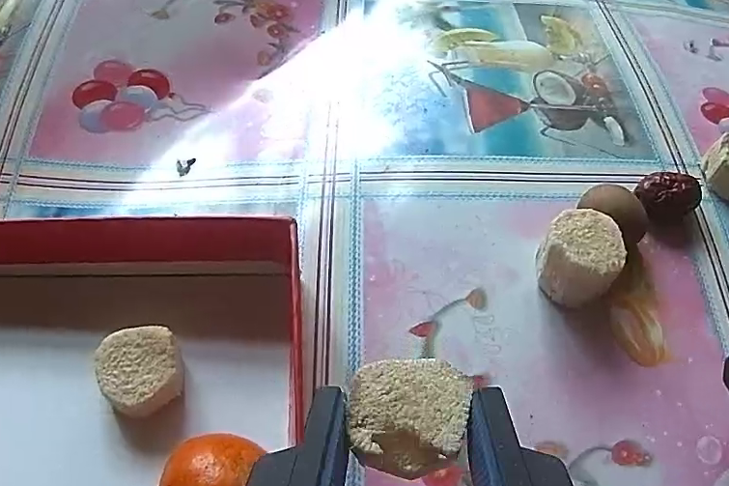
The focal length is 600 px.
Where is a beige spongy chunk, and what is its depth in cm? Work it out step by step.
Position in the image: (409, 409)
Endpoints: (401, 476), (414, 360)
Size in the image = √((414 - 401)² + (476 - 360)²) = 117 px
True size ≈ 2.4 cm
Distance from the camera = focal length × true size / size in the image = 600 × 2.4 / 117 = 12.3 cm
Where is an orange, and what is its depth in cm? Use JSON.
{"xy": [206, 473], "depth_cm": 12.9}
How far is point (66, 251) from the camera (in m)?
0.179
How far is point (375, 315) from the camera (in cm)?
19.5
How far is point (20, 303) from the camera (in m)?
0.180
